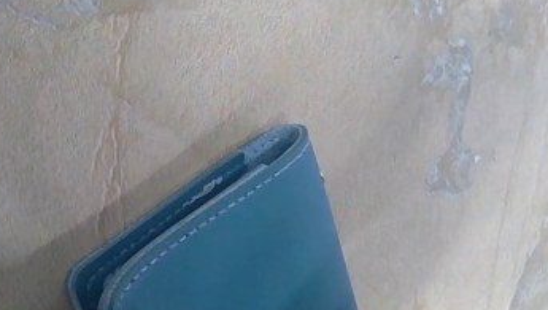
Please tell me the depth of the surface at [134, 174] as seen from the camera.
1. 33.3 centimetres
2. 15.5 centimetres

2.

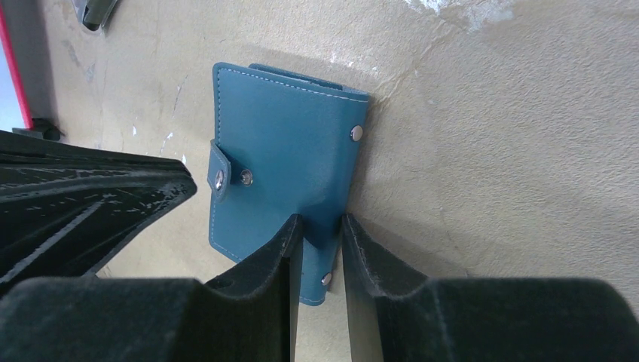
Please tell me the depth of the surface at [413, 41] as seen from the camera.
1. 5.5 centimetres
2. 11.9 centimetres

2.

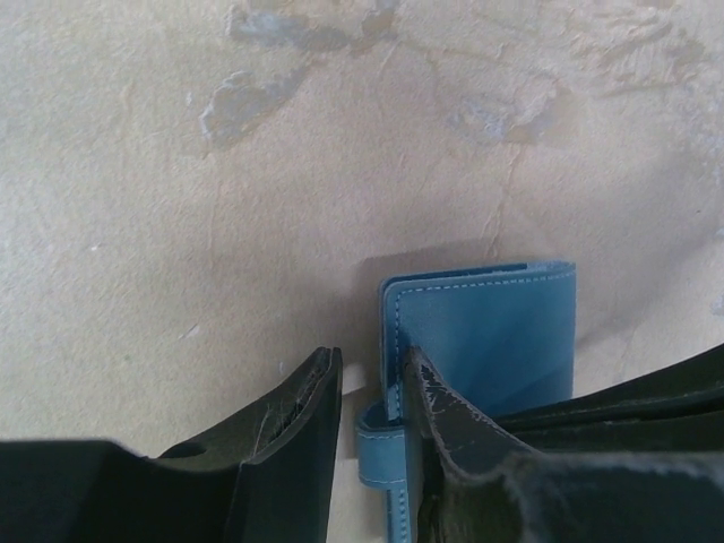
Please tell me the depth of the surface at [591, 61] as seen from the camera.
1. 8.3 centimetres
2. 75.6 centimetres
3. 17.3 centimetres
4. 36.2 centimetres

3.

